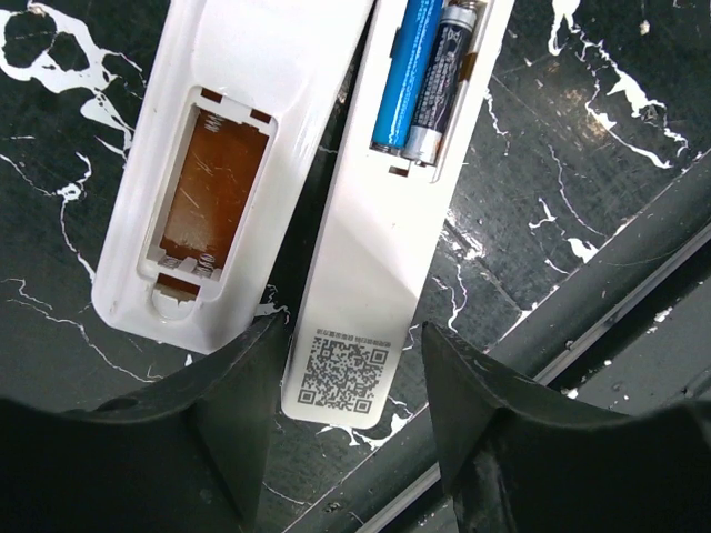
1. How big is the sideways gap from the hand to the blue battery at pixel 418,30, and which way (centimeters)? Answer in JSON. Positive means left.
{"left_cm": -1.8}
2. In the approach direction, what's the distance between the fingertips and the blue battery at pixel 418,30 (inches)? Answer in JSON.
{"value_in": 1.7}
